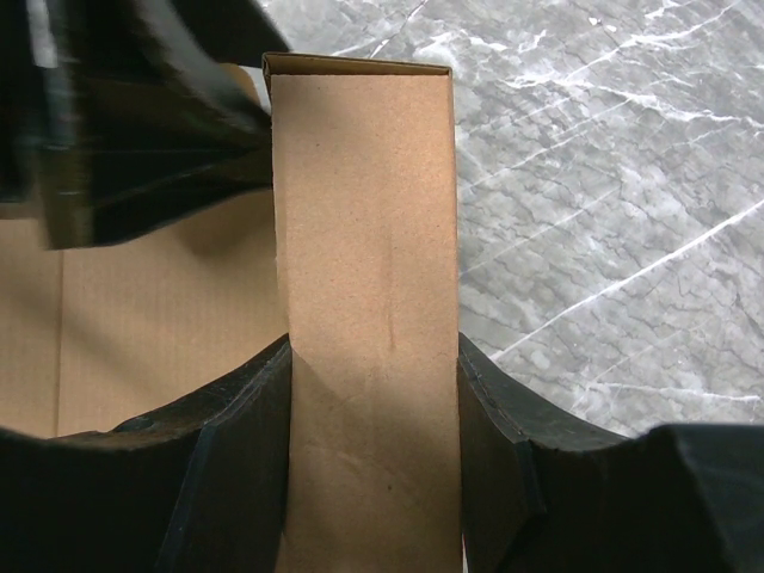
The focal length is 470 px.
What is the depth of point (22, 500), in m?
0.040
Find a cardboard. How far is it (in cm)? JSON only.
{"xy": [364, 173], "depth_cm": 12.4}
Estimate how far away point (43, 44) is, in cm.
9.6
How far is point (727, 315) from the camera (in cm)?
23.5
